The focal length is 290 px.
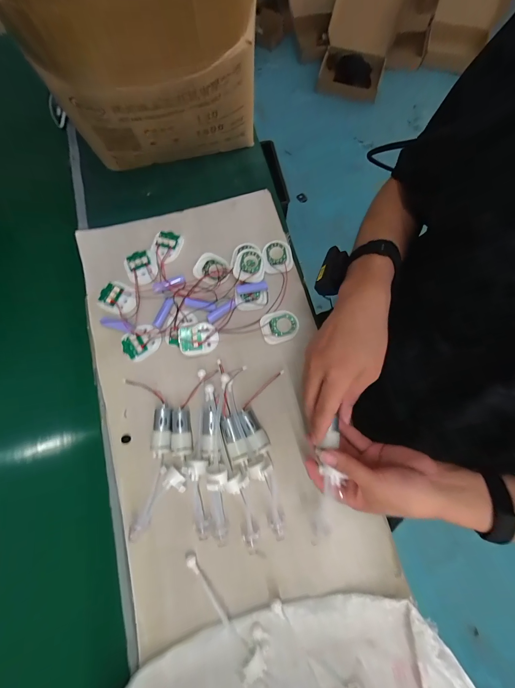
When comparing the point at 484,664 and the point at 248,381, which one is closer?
the point at 248,381

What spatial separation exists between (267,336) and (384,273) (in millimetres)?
189

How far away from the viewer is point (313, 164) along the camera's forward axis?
4.783 feet

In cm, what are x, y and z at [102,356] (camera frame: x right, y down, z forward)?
(-23.5, 1.7, 45.3)

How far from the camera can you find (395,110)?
1549 mm

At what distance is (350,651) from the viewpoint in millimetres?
369

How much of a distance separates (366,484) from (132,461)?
1.001 feet

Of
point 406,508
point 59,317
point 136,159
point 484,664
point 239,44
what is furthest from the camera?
point 484,664

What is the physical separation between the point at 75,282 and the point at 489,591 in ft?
6.09

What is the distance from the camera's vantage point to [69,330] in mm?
841

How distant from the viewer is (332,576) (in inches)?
15.08

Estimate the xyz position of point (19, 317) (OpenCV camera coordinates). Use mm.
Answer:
(-599, -70, 751)

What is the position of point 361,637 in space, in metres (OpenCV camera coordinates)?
(0.125, 0.347, 0.364)

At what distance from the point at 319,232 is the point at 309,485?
140.0 centimetres

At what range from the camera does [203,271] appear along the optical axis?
0.48 metres

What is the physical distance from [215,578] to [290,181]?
1.54 meters

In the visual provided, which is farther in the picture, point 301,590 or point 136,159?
point 136,159

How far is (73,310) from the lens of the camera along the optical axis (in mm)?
837

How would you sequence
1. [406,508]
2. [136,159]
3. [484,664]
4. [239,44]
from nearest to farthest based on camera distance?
[406,508] → [239,44] → [136,159] → [484,664]

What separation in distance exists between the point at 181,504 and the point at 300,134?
1.68 m

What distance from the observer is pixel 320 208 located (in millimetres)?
1490

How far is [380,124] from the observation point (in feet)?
5.07
